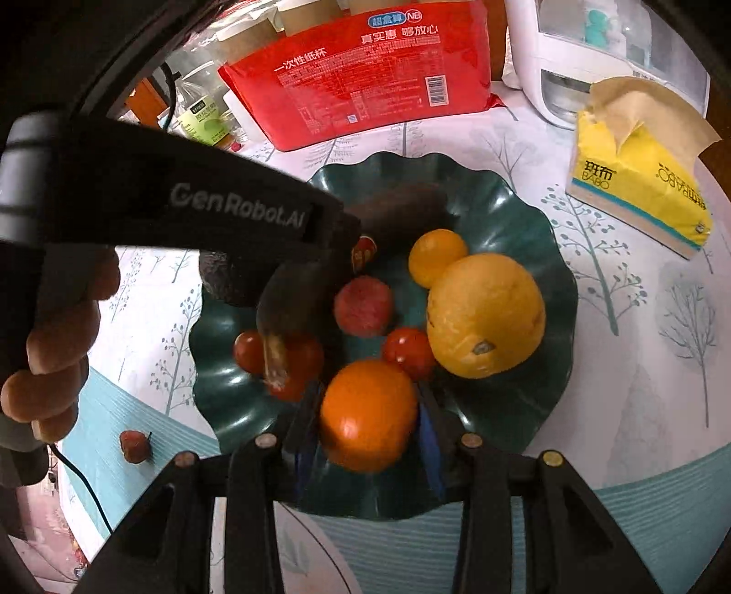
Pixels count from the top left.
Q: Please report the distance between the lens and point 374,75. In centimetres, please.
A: Around 20.3 centimetres.
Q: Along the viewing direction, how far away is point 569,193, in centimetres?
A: Estimated at 16.2 centimetres.
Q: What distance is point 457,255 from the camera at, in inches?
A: I'd estimate 5.2 inches.
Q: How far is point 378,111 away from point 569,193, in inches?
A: Around 8.4 inches.
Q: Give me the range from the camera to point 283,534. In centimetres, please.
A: Looks like 12.0 centimetres.
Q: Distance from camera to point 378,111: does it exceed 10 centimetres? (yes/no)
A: yes
